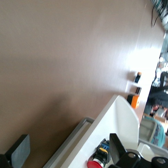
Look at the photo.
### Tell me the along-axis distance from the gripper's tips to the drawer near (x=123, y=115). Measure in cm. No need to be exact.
19 cm

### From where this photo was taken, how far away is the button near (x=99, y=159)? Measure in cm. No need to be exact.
27 cm

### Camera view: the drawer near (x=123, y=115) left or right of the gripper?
right

